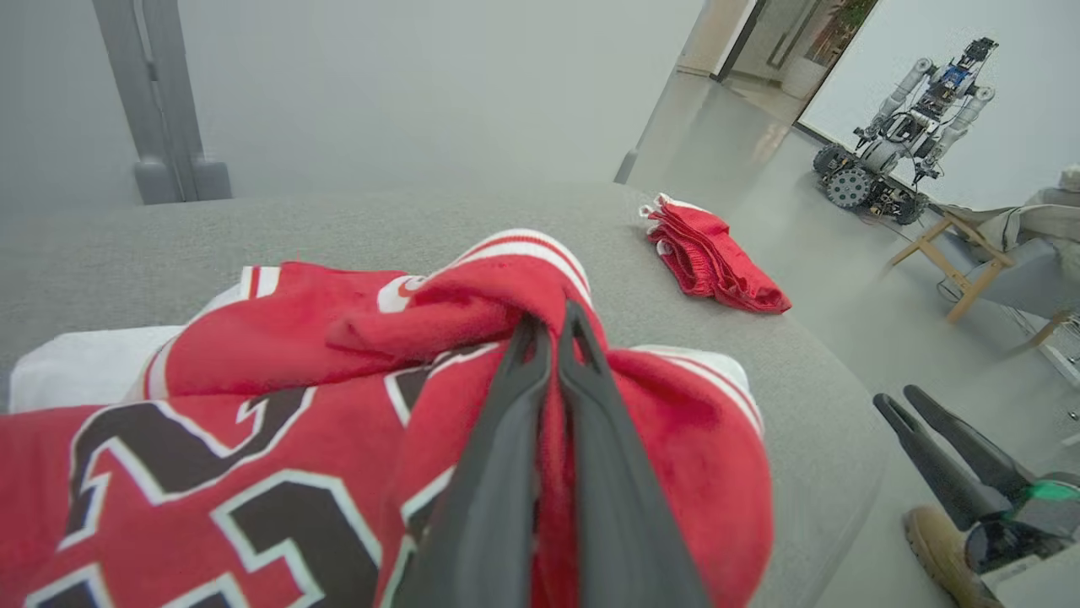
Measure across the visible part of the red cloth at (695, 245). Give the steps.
Actual span ≈ 16.4 cm
Edge pixels: (657, 198), (747, 310)
Span in the image = √((747 − 657)² + (310 − 198)²) = 144 px
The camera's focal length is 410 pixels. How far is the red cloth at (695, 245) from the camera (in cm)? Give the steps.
Distance from the camera = focal length × actual span ÷ span in the image = 410 × 16.4 ÷ 144 = 46.7 cm
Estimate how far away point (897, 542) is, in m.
0.731
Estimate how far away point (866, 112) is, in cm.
297.6
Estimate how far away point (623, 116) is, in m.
1.035
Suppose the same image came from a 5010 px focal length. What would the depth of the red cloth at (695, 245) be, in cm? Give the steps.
Distance from the camera = focal length × actual span ÷ span in the image = 5010 × 16.4 ÷ 144 = 570.6 cm
